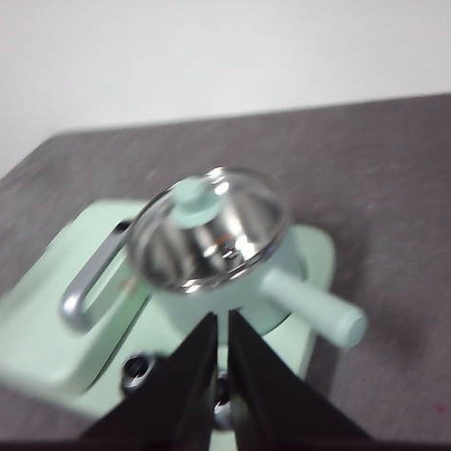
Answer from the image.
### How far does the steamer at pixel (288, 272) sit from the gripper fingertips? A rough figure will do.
About 25 centimeters.

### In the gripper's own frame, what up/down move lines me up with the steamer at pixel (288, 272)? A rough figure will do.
10 centimeters down.

